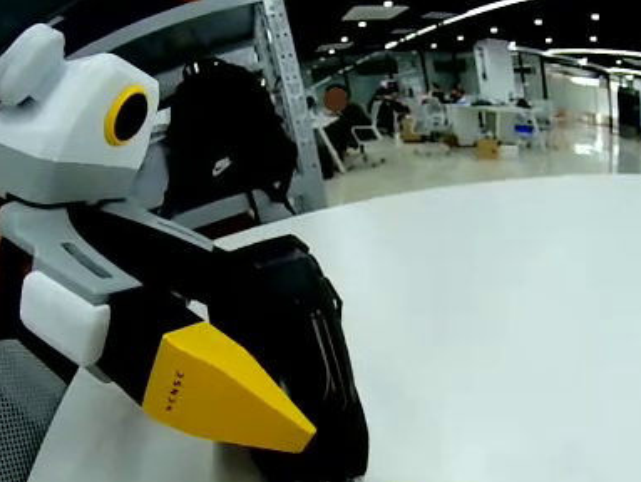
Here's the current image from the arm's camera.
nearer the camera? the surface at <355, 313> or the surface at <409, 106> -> the surface at <355, 313>
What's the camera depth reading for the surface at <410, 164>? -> 387.1 centimeters
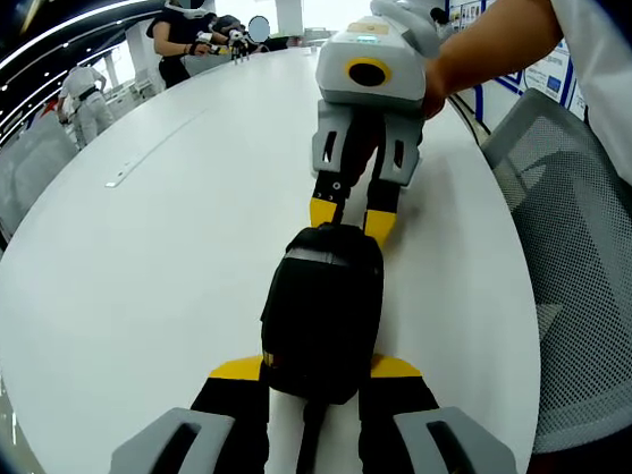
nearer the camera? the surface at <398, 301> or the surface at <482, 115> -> the surface at <398, 301>
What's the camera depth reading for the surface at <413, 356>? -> 14.0 centimeters
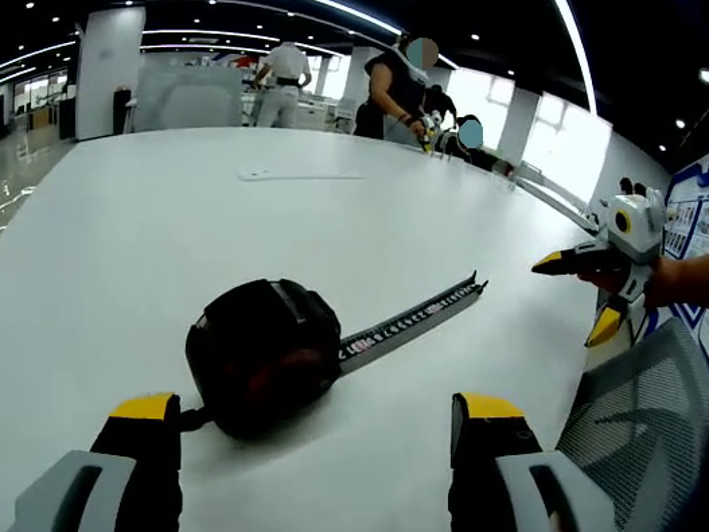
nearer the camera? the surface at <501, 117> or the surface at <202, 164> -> the surface at <202, 164>
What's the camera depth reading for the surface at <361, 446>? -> 16.1 centimeters
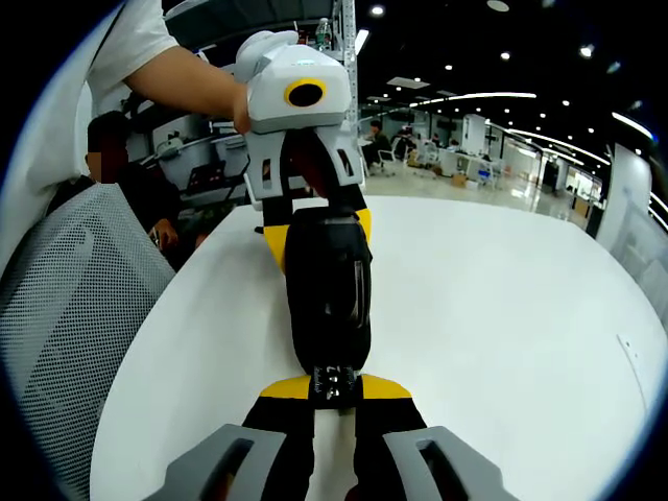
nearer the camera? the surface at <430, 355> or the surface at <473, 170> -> the surface at <430, 355>
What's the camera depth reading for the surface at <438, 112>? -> 415.2 centimeters
